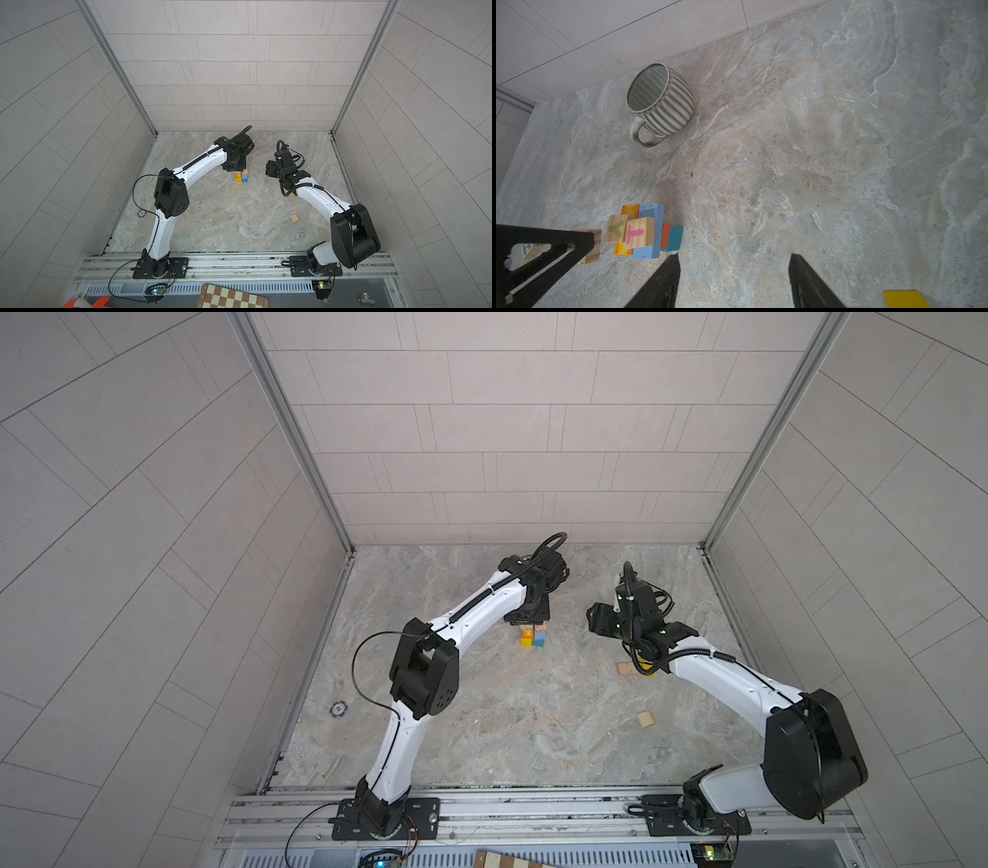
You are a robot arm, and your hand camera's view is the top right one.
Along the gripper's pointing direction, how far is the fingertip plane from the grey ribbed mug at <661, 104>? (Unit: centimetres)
20.4 cm
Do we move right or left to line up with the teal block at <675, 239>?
left
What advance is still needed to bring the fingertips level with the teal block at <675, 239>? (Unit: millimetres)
117 mm
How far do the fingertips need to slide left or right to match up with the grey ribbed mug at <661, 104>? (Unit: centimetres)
left: 10.2 cm
